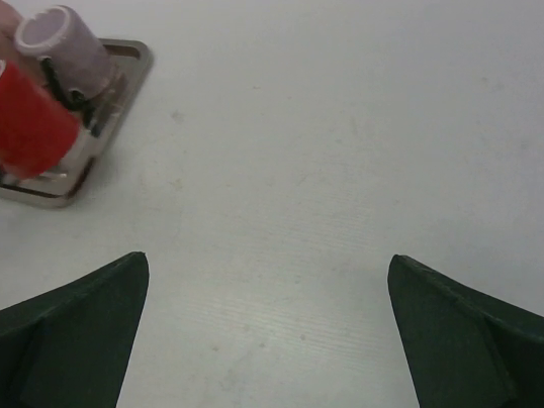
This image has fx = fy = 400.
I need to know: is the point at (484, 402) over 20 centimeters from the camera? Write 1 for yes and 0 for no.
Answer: 0
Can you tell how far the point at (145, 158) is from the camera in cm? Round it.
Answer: Approximately 47 centimeters.
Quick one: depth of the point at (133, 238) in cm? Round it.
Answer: Approximately 43 centimeters.
